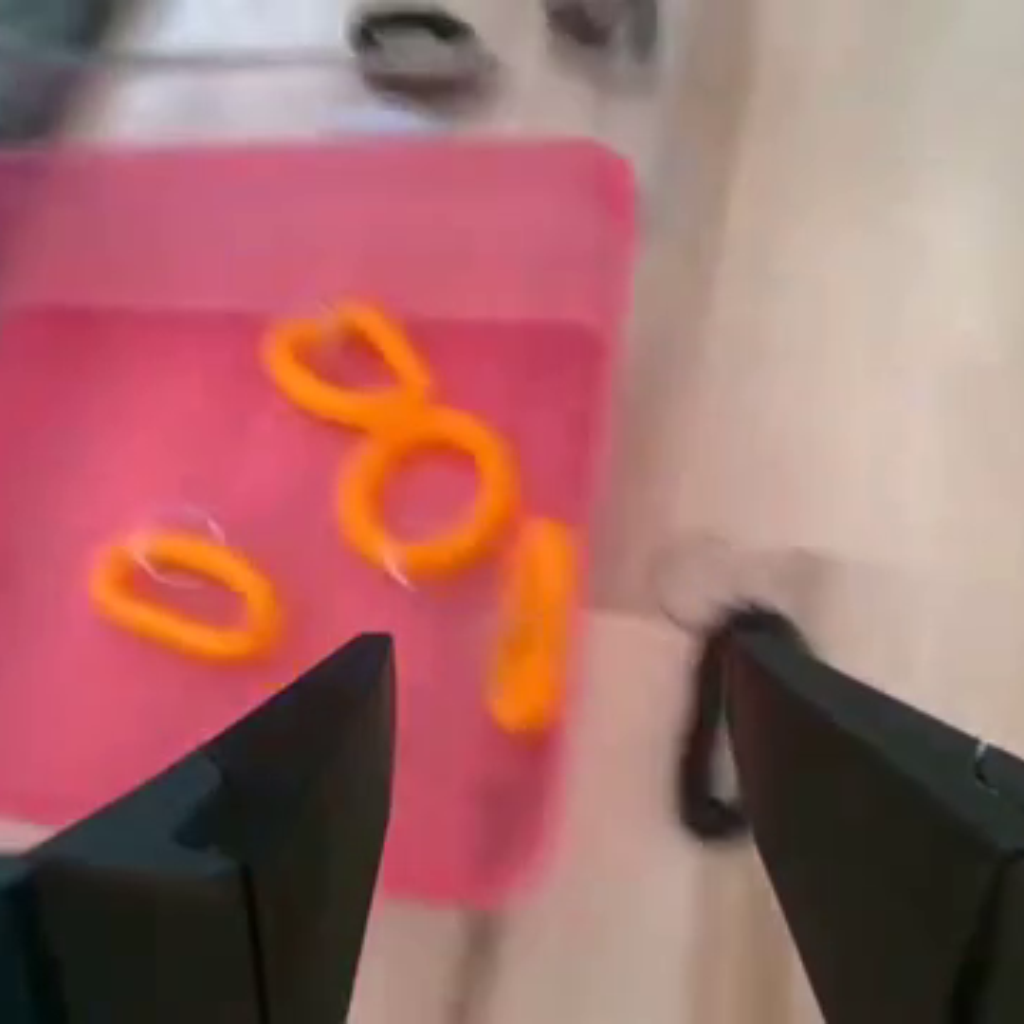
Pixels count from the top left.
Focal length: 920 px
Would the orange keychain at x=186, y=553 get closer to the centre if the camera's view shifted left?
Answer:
yes
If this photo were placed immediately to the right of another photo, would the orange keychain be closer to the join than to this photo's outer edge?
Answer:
yes
